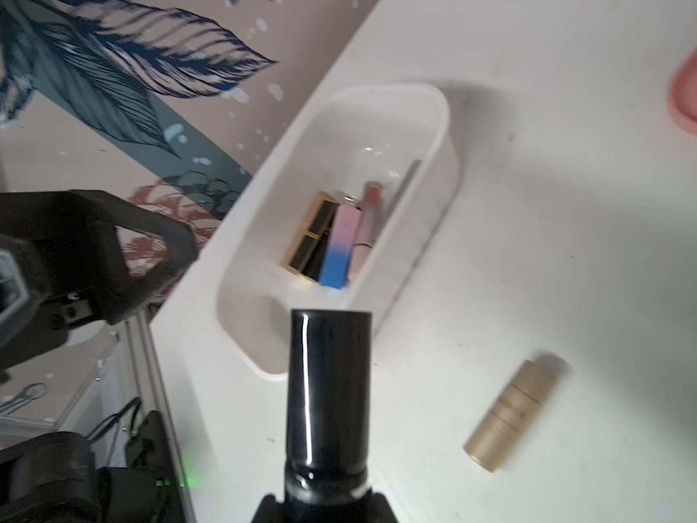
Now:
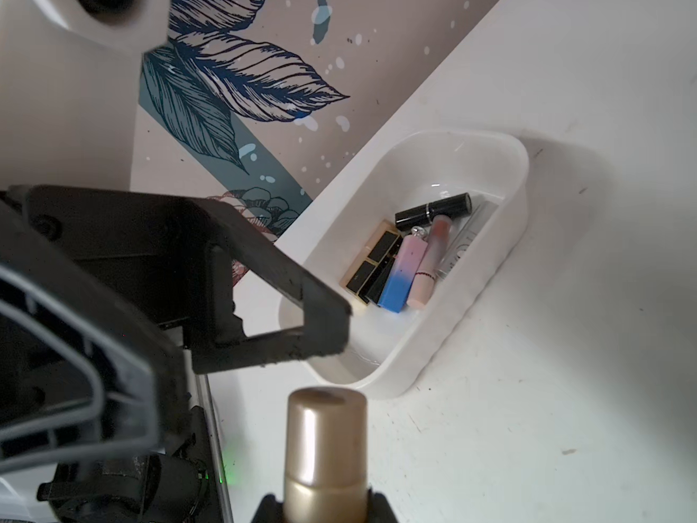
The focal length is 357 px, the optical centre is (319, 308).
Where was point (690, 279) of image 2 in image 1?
[617, 219]
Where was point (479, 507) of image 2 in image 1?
[429, 479]
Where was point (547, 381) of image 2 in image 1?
[486, 342]
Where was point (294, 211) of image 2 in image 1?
[236, 192]
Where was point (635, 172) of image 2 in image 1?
[561, 112]
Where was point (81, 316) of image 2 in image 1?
moved
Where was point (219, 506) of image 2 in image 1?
[182, 512]
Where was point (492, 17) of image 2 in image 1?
out of view
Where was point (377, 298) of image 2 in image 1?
[317, 275]
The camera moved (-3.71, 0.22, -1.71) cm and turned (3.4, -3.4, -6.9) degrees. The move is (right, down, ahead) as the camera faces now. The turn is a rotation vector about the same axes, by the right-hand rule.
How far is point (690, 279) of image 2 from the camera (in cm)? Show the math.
In image 1: (617, 219)
Lens distortion: small
With the camera's turn undone = (617, 219) rotated by (-3.4, 3.4, 6.9) degrees = (659, 276)
Disparity in x = 659 − 690 = -31 px
Pixels from centre = 659 − 319 = 340 px
Depth = (focal length × move right − pixels from centre × move ahead) / disparity = (357 × (-3.71) − 340 × (-1.71)) / (-31) = (-1324.47 − (-581.4)) / (-31) = -743.07 / (-31) = 24.0 cm
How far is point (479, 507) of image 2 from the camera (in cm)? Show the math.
In image 1: (429, 479)
Lens distortion: small, but non-square pixels can throw off triangulation
Depth ≈ 24.5 cm
